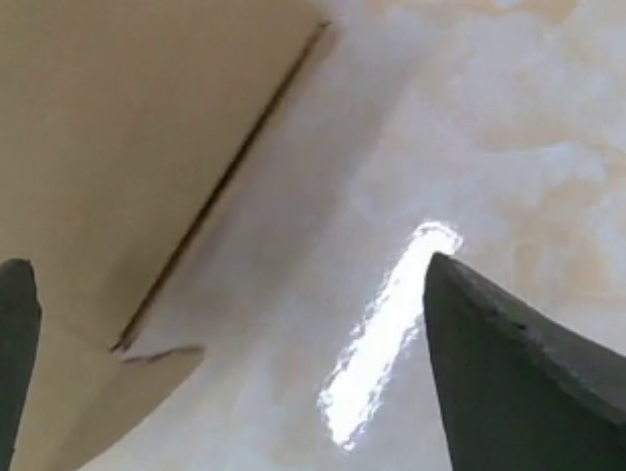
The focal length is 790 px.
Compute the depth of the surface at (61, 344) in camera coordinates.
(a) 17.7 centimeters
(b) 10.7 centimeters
(a)

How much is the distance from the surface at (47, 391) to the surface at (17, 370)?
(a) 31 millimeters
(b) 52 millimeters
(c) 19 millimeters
(b)

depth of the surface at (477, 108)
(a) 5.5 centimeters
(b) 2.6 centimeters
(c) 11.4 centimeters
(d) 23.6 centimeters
(d)

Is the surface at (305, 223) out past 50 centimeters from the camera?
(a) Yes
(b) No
(b)

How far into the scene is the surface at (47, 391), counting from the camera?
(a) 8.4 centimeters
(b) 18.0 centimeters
(b)

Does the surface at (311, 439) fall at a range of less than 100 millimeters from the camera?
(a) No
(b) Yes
(a)

